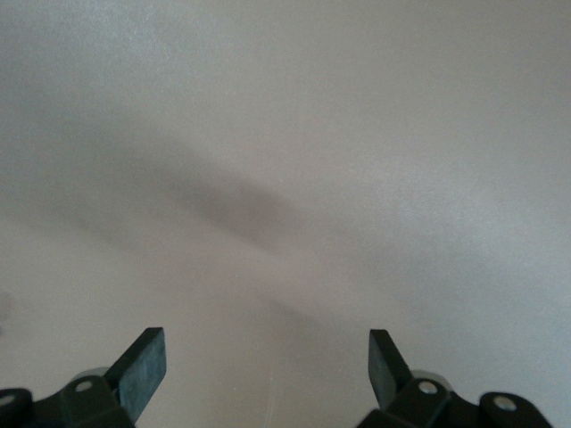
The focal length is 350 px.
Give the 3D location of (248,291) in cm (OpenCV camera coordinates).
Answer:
(-2.8, 5.2, 24.7)

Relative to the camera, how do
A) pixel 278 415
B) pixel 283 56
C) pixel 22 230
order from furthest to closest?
pixel 278 415 > pixel 22 230 > pixel 283 56

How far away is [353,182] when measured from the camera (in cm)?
23.1

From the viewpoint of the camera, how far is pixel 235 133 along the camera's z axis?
221mm

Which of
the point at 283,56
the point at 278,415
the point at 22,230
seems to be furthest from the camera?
the point at 278,415

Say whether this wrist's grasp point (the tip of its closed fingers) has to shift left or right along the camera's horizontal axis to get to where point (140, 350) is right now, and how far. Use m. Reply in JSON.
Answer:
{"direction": "left", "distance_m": 0.045}

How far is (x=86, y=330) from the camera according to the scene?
25.1 cm

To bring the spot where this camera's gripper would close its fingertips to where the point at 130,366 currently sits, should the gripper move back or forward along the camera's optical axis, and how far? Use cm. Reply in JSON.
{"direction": "back", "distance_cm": 4.6}

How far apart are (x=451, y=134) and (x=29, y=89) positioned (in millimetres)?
267

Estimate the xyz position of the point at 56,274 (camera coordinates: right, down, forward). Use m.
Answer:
(-0.162, 0.039, 0.240)

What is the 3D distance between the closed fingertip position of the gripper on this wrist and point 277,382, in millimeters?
122

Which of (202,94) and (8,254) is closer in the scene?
(202,94)

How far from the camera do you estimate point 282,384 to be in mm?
267

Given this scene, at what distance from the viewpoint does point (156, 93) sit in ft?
0.700

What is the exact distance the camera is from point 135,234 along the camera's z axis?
23.4cm

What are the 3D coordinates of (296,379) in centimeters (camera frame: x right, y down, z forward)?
(0.6, 12.5, 26.7)

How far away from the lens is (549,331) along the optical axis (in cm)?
26.4

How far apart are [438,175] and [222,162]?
144mm

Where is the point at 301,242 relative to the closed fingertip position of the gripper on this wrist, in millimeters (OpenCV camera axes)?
(19, -45, 76)

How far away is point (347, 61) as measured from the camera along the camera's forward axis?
0.213 meters

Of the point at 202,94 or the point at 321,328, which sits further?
the point at 321,328

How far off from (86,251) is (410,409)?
0.742 feet

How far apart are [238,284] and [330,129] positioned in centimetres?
12.4

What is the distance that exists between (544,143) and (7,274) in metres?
0.377

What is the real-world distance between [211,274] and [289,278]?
55 mm

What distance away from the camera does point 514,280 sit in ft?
0.828
